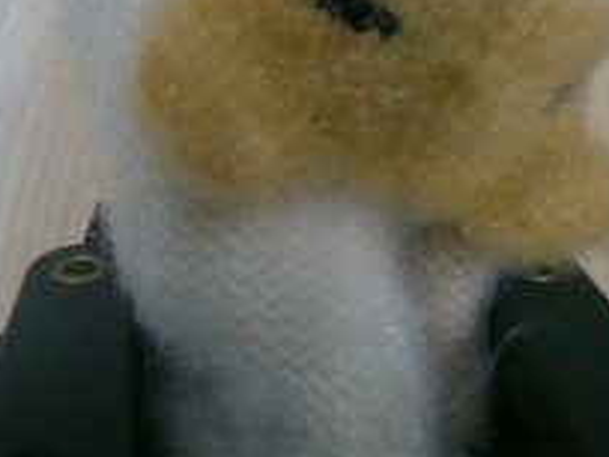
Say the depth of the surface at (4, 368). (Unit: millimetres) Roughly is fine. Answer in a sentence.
The surface at (4, 368) appears at a camera distance of 60 millimeters.
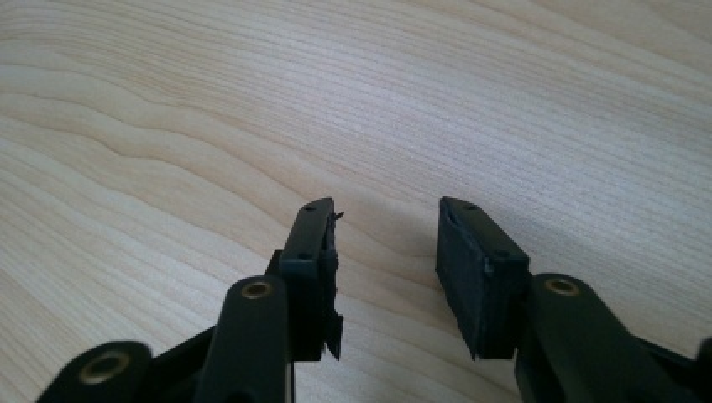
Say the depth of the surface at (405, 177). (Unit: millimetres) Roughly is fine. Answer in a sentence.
The surface at (405, 177) appears at a camera distance of 129 millimeters.
